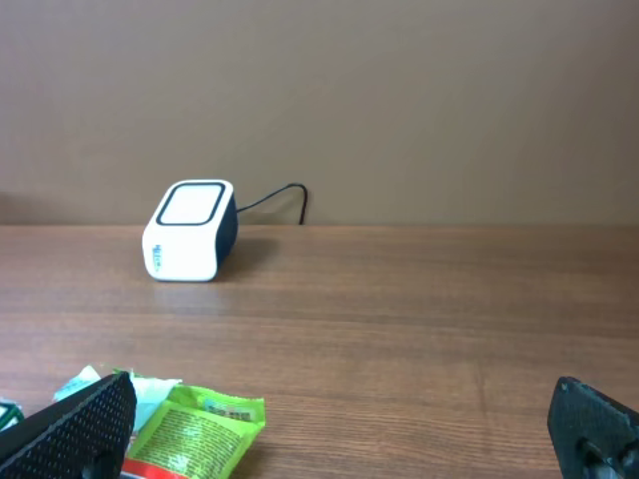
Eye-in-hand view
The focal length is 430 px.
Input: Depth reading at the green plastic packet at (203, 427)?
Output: The green plastic packet at (203, 427) sits about 26.8 cm away.
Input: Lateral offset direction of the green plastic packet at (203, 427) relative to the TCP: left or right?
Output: From what I can see, left.
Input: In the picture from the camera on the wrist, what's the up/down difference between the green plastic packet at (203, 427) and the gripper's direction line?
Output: The green plastic packet at (203, 427) is 14.8 cm down.
